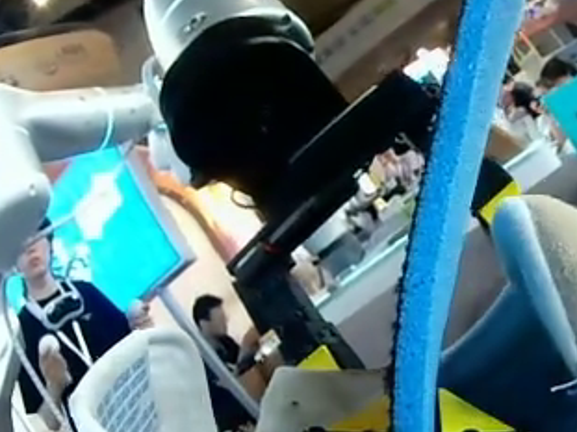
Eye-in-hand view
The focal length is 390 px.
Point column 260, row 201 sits 199mm from the camera.
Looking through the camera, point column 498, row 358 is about 94mm away.
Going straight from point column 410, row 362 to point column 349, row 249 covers 1998mm.
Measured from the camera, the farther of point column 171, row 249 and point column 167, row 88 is point column 171, row 249.
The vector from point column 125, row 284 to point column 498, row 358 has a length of 1579mm.
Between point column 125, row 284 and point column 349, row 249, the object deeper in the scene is point column 349, row 249.
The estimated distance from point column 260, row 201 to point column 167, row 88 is 76mm.
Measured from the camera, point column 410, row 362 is 60mm away.
